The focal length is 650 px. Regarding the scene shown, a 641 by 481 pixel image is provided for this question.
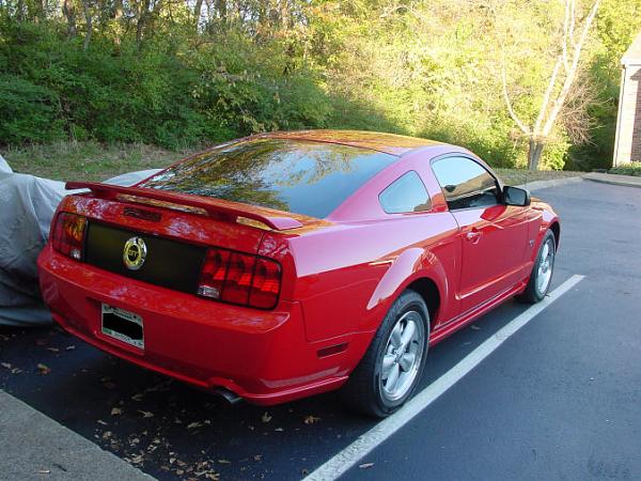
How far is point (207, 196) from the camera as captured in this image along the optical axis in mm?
3533

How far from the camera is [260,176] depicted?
379 cm

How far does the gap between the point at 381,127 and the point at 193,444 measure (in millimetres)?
17678

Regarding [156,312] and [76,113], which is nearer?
[156,312]

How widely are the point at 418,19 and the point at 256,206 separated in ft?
82.0

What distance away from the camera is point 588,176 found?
813 inches

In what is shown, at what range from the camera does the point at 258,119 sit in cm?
1569

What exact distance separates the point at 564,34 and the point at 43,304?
26.9 m

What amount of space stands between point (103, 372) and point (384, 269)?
72.6 inches

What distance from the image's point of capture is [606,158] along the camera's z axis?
34062 millimetres

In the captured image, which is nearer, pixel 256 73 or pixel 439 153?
pixel 439 153

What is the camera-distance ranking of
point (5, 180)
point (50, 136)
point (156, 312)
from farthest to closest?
point (50, 136) → point (5, 180) → point (156, 312)

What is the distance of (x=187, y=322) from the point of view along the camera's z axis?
288 centimetres

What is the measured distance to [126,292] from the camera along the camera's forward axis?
10.2ft

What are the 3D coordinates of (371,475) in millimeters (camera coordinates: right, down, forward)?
(239, 1104, 3061)

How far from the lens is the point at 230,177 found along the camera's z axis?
12.5 ft

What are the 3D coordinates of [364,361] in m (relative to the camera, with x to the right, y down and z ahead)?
(0.23, 0.62, 3.33)

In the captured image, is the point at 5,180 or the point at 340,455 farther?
the point at 5,180

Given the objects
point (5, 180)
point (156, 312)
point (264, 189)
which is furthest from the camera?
point (5, 180)

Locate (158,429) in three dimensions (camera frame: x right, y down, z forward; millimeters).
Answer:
(-819, 955, 3291)

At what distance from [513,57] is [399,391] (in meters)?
25.7

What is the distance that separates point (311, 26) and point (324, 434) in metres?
18.7

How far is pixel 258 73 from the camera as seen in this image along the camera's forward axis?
15469mm
